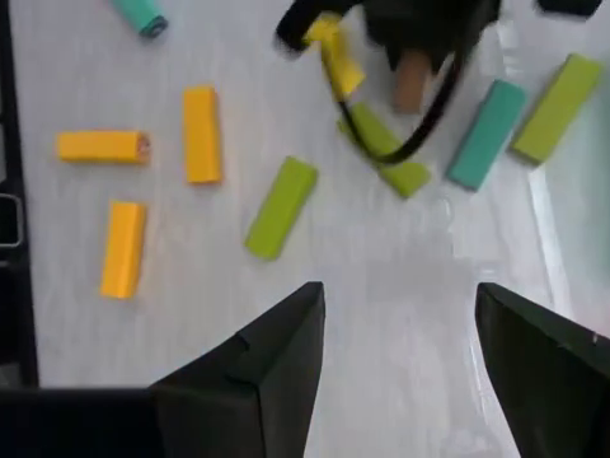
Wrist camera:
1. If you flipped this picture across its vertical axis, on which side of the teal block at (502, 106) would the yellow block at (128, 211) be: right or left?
Right.
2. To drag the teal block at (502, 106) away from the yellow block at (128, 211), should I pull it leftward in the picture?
No.
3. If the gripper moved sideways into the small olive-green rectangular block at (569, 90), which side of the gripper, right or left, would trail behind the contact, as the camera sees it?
Left.
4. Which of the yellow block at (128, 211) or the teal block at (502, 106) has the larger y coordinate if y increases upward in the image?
The teal block.
